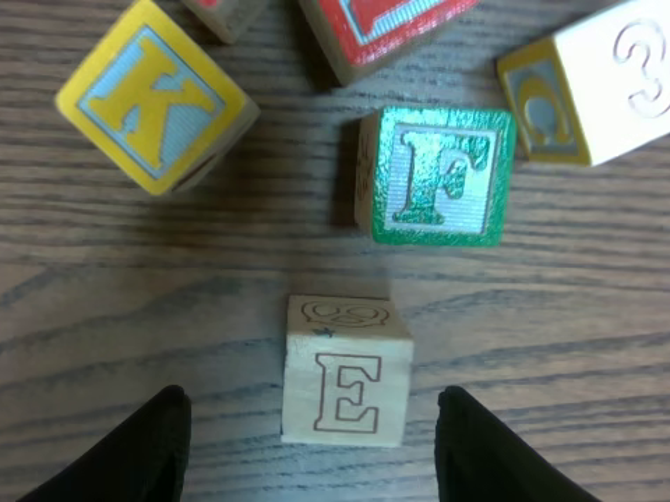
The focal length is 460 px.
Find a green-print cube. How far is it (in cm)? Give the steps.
Pixel: (434, 151)
Edge pixels: (433, 245), (437, 110)
Apparent span = sqrt((437 - 433)**2 + (245 - 110)**2) = 135 px
Actual span ~ 2.9 cm
Depth = focal length * actual span / apparent span = 460 * 2.9 / 135 = 9.9 cm
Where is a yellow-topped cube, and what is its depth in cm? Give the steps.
Pixel: (152, 102)
Edge pixels: (107, 156), (203, 52)
Apparent span = sqrt((203 - 107)**2 + (156 - 52)**2) = 142 px
Actual span ~ 2.9 cm
Depth = focal length * actual span / apparent span = 460 * 2.9 / 142 = 9.4 cm
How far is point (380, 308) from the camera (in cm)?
12.5
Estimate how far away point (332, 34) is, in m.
0.093
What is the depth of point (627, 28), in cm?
9.0
